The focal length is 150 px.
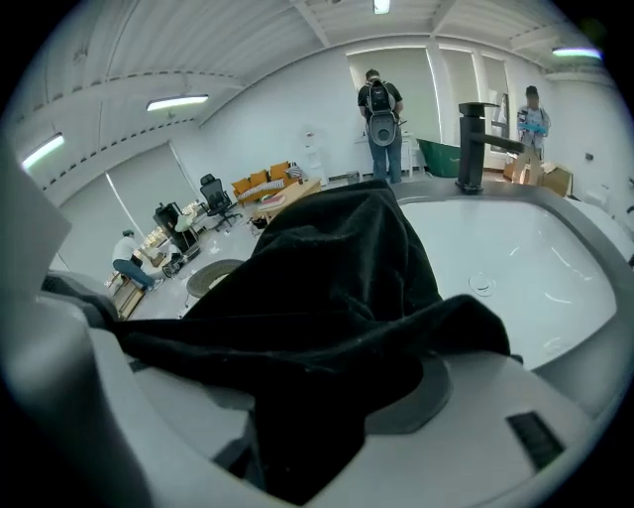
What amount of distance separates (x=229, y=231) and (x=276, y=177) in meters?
1.676

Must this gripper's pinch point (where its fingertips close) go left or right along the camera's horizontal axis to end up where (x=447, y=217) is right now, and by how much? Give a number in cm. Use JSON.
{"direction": "right", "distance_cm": 25.1}

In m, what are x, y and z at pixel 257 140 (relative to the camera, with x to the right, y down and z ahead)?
(-1.381, -2.548, 2.866)

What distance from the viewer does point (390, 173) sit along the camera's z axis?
6.904 ft

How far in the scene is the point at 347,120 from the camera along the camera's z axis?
7.698 ft

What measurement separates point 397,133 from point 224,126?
377.3 cm

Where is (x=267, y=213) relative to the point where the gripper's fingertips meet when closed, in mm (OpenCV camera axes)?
(-528, -456, 1462)

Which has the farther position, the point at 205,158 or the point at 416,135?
the point at 205,158

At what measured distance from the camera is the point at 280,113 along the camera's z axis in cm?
242.4

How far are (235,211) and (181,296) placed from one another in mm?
2573

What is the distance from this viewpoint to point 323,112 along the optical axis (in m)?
2.318

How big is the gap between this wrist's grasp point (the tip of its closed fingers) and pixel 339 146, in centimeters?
344.0

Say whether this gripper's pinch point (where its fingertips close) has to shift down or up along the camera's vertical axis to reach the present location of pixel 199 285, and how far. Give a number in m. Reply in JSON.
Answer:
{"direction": "down", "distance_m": 0.079}

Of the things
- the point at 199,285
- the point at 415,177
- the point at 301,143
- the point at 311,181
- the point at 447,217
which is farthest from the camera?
the point at 301,143

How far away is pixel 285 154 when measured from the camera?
3009mm

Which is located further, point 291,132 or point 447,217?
point 291,132

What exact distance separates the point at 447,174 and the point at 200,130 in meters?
5.656

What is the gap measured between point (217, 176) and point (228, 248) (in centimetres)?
286.8

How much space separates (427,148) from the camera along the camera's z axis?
197.6cm

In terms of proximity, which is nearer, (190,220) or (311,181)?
(311,181)

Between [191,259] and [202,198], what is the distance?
2.130 meters

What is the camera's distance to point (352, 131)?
97.04 inches

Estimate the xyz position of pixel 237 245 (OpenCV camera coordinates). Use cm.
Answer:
(-125.3, -7.9, 219.3)

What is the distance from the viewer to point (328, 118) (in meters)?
2.384

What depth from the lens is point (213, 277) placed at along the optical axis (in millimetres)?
604

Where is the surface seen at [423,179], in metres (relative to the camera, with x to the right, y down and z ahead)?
(1.898, -1.273, 2.183)

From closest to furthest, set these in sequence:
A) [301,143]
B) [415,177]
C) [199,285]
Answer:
[199,285] < [415,177] < [301,143]
